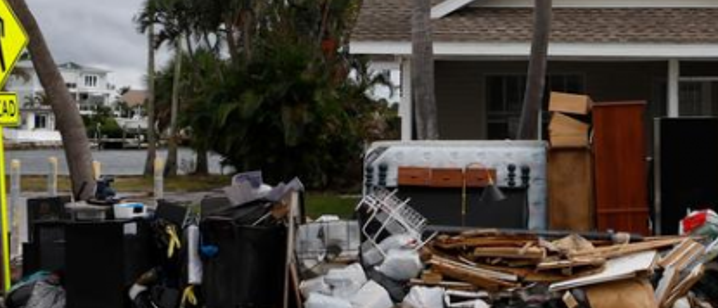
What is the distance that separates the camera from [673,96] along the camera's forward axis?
60.2 ft

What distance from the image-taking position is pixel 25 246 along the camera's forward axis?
13118 mm

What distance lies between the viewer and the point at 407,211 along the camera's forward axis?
14.2 m

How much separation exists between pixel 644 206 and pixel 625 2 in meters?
6.62

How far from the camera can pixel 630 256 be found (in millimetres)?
11185

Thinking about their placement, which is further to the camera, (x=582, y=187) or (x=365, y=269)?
(x=582, y=187)

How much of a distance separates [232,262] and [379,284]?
1.27 meters

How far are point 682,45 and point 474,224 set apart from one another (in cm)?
484

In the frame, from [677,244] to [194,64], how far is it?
30562 mm

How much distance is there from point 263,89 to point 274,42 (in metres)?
5.82

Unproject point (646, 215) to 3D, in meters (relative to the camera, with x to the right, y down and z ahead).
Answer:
(3.11, 0.68, 13.90)

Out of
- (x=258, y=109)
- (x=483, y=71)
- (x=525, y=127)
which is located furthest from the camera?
(x=258, y=109)

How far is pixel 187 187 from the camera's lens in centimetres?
3663

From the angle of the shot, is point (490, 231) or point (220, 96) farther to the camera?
point (220, 96)

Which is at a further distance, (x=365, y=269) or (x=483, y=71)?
(x=483, y=71)

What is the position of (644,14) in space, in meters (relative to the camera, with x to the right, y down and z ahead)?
(4.31, -2.11, 19.26)

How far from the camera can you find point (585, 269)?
11.3 m

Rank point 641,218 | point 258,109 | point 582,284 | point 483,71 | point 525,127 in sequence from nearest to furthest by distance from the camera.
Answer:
1. point 582,284
2. point 641,218
3. point 525,127
4. point 483,71
5. point 258,109

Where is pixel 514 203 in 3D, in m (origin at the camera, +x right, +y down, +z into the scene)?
(1.80, 0.58, 15.03)

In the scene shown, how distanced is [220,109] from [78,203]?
14893 millimetres

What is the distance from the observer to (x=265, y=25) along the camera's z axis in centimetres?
4174

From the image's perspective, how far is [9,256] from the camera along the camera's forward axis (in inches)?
506

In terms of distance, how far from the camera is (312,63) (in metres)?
30.6
